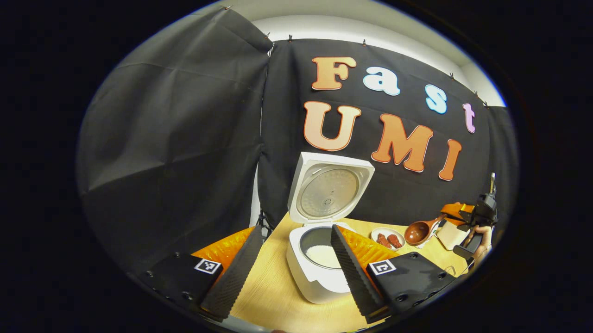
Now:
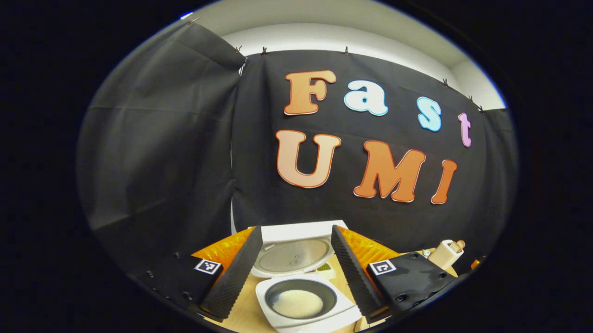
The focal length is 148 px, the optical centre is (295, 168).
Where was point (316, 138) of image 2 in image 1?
[340, 108]
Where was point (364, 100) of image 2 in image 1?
[380, 82]
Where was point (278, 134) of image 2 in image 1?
[306, 104]
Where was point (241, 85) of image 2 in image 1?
[271, 65]
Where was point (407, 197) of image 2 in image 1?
[418, 167]
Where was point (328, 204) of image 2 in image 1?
hidden
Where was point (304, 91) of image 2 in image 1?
[329, 72]
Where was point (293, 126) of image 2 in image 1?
[320, 99]
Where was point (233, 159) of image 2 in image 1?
[263, 127]
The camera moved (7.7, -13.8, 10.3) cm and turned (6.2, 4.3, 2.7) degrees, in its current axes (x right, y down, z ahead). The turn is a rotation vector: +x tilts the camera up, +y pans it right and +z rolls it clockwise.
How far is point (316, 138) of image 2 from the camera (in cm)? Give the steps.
In image 1: (340, 108)
Lens distortion: too large to triangulate
Estimated depth ≈ 70.0 cm
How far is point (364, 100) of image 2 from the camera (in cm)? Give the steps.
In image 1: (380, 82)
Lens distortion: too large to triangulate
Estimated depth ≈ 61.5 cm
